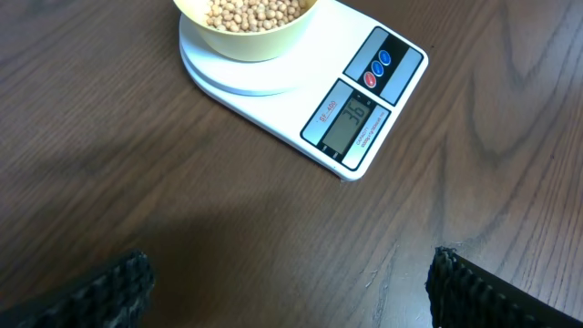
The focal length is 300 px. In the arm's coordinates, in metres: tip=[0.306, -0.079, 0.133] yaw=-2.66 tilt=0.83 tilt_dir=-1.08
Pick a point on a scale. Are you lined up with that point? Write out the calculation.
Scale: at (301, 104)
Going straight down, the gripper lands at: (292, 275)
Error right in the image ≈ 0.006 m
Error up in the image ≈ 0.135 m
Image right, in the arm's axes = (cos(yaw), sin(yaw)) = (cos(-2.66), sin(-2.66)) = (-0.886, -0.463)
Image up, in the arm's axes = (-sin(yaw), cos(yaw)) = (0.463, -0.886)
Move = error right × image right + error up × image up = 0.006 × (-0.886, -0.463) + 0.135 × (0.463, -0.886) = (0.057, -0.122) m
Target = tip + move = (0.306, -0.079) + (0.057, -0.122) = (0.363, -0.201) m
Distance to move = √(0.057² + (-0.122)²) = 0.135 m
Lined up (within 0.02 m)? 0.135 ≥ 0.02, so no
